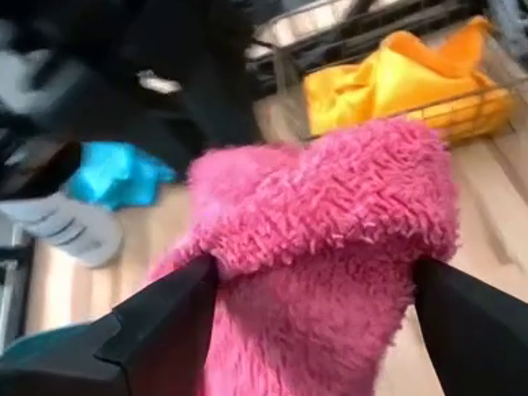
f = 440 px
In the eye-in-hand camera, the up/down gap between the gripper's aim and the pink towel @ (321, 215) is 0.019 metres up.
